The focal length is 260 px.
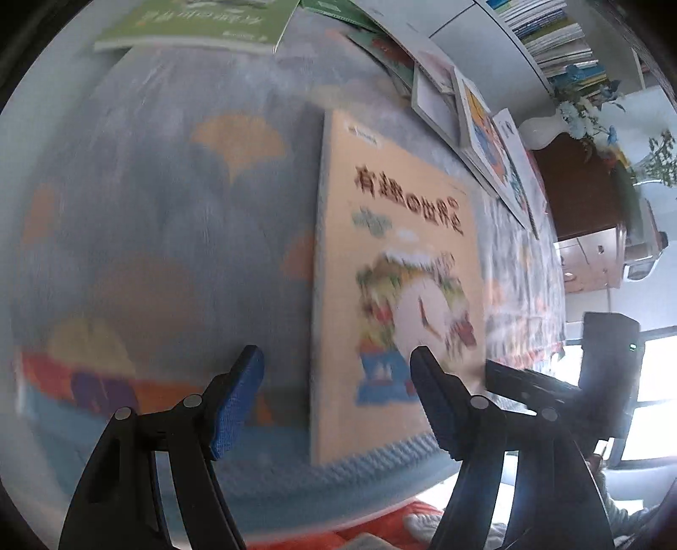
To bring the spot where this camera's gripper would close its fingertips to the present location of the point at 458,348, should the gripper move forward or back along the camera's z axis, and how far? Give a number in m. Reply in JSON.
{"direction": "forward", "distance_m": 0.047}

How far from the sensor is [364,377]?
134 mm

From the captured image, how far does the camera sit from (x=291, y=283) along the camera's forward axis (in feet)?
0.403

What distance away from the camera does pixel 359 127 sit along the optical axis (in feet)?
0.527

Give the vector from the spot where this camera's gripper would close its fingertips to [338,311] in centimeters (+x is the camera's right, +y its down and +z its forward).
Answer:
(0.1, -2.1, 0.1)

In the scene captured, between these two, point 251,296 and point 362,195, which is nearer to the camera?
point 251,296

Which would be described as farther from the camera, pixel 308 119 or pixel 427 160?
pixel 427 160

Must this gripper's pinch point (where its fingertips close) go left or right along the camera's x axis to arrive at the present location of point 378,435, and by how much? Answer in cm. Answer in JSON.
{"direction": "right", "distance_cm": 2.4}

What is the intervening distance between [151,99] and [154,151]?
0.043 meters

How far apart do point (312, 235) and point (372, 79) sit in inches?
7.02

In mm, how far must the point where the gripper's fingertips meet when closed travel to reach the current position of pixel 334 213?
73

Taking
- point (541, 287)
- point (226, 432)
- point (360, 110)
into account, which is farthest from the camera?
point (541, 287)

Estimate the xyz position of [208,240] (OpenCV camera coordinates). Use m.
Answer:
(-0.057, -0.019, 0.105)

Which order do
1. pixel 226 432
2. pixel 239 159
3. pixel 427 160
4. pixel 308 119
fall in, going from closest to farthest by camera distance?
1. pixel 226 432
2. pixel 239 159
3. pixel 308 119
4. pixel 427 160

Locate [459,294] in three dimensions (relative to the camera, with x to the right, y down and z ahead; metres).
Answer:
(0.093, 0.008, 0.185)

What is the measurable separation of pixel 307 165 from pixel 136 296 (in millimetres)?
111

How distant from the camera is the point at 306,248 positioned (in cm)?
12.9

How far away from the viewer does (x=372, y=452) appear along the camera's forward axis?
0.131 meters

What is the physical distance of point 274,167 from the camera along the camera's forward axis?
0.126m

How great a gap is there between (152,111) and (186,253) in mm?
90

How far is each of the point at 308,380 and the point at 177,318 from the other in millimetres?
67

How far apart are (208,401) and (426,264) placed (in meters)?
0.151

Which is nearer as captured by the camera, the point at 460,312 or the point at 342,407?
the point at 342,407

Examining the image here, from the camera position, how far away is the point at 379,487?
129 mm

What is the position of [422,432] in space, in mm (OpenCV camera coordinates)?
(58, 102, 151)

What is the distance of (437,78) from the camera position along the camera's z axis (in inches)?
8.03

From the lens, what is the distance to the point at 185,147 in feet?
0.336
